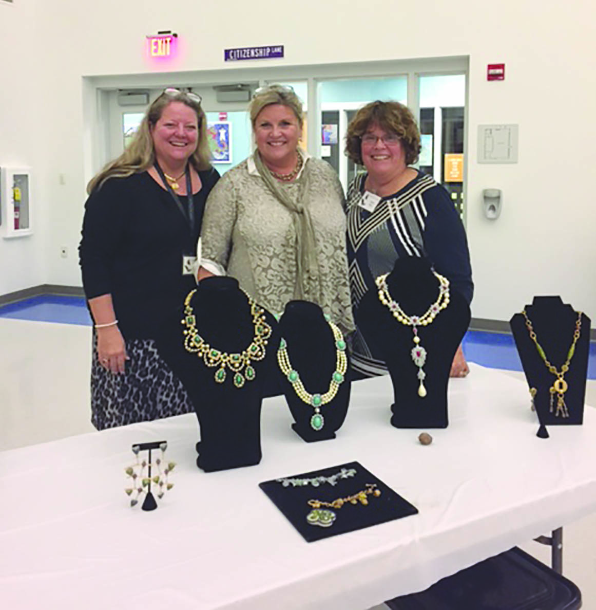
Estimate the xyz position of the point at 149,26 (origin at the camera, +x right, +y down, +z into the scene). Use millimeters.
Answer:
(-1304, -2437, 5949)

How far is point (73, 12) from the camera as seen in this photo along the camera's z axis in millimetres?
6199

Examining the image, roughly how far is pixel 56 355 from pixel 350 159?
124 inches

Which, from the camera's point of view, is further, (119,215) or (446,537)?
(119,215)

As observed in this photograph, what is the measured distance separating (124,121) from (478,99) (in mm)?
3436

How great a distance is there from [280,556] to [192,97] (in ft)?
4.75

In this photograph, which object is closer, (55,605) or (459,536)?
(55,605)

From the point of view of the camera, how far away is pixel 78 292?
263 inches

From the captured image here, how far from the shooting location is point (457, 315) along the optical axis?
157 centimetres

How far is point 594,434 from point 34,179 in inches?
243

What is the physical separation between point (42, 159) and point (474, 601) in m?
6.25

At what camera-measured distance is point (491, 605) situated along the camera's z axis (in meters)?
1.41

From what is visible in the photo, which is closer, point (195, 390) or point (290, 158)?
point (195, 390)

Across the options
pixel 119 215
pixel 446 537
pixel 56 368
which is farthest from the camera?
pixel 56 368

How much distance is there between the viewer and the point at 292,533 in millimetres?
1124

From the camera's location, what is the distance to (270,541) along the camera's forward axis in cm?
110

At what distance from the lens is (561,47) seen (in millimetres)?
4746

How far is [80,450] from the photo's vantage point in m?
1.43

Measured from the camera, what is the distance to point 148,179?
2002mm

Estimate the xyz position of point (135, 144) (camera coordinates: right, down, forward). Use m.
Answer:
(-0.49, -0.48, 2.04)

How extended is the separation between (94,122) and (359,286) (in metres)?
5.32

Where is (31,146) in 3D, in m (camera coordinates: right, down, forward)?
(-2.55, -1.51, 6.50)

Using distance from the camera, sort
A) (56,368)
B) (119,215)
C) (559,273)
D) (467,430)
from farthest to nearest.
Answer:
(559,273) → (56,368) → (119,215) → (467,430)
